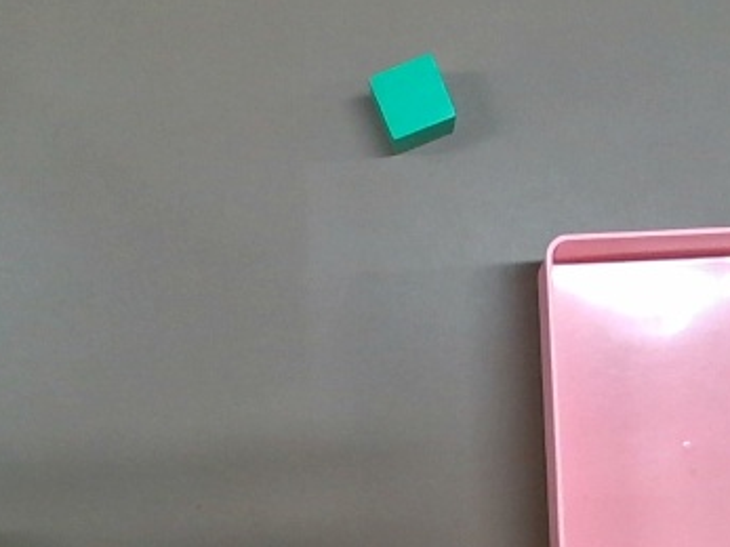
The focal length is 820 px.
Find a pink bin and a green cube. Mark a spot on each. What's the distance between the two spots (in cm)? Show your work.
Pink bin: at (728, 362), depth ≈ 64.2 cm
Green cube: at (411, 93), depth ≈ 58.5 cm
Gap across the image ≈ 31.6 cm
Depth gap = 64.2 − 58.5 = 5.7 cm
Distance = √(gap across the image² + depth gap²) = √(31.6² + 5.7²) = 32.1 cm
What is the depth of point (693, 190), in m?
0.634
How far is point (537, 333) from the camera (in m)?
0.641
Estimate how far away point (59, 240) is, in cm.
63.2
